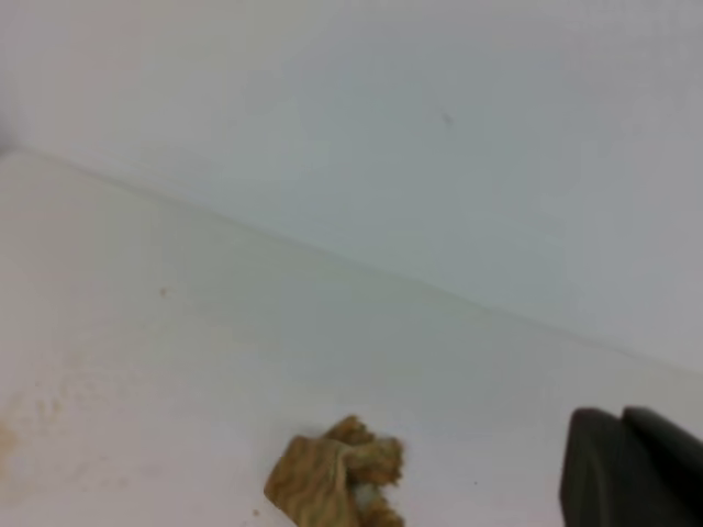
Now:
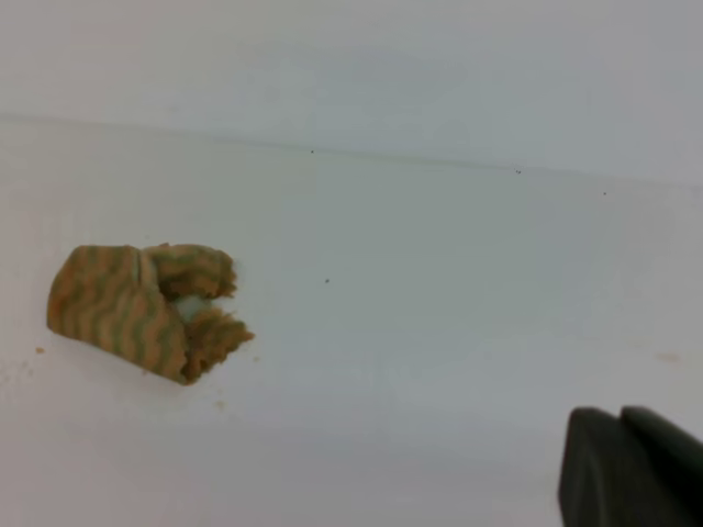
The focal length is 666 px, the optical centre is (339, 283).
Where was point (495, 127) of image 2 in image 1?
[630, 386]
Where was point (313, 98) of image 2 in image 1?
[467, 337]
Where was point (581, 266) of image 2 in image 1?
out of view
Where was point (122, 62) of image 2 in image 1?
[315, 289]
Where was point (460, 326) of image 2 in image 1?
out of view
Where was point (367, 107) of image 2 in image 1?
[513, 351]
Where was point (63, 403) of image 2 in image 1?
out of view
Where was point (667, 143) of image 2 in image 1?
out of view
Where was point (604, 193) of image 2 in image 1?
out of view
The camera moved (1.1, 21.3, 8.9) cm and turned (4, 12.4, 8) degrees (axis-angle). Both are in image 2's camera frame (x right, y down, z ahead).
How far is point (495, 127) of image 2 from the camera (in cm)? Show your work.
Match in image 1: (630, 386)
Lens distortion: small
Corrected for the turn = (630, 386) rotated by (-4, -12.4, -8) degrees = (487, 396)
Shift in y = 396 - 127 = 269 px
Pixels from centre = 396 - 283 = 113 px
Depth = (focal length × move down - pixels from centre × move ahead) / shift = (666 × 21.3 - 113 × 8.9) / 269 = (14185.8 - 1005.7) / 269 = 13180.1 / 269 = 49.0 cm
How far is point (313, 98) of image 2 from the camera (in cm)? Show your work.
Match in image 1: (467, 337)
Lens distortion: small
Corrected for the turn = (467, 337) rotated by (-4, -12.4, -8) degrees = (332, 375)
Shift in y = 375 - 98 = 277 px
Pixels from centre = 375 - 283 = 92 px
Depth = (focal length × move down - pixels from centre × move ahead) / shift = (666 × 21.3 - 92 × 8.9) / 277 = (14185.8 - 818.8) / 277 = 13367 / 277 = 48.3 cm
